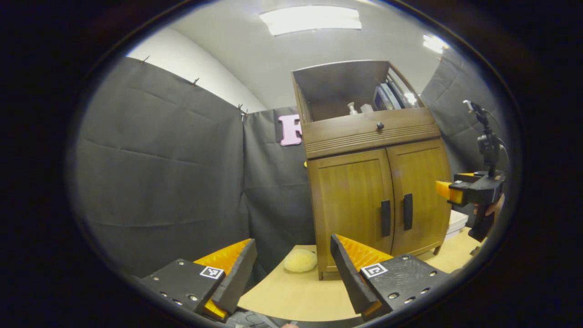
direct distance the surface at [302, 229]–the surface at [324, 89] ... 119.2 cm
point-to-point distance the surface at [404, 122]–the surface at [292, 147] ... 91.6 cm
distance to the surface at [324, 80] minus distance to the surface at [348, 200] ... 32.8 cm
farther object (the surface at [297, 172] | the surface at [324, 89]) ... the surface at [297, 172]
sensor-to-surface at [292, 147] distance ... 121.3 cm
